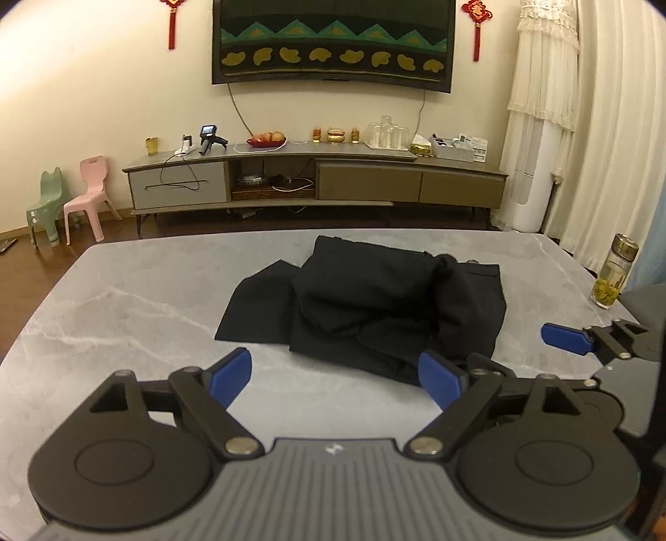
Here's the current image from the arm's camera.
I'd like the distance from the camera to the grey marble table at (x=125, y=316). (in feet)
1.3 feet
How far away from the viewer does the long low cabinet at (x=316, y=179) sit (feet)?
5.1 feet
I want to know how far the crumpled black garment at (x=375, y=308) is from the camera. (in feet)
1.2 feet
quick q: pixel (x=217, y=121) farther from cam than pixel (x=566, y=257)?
yes
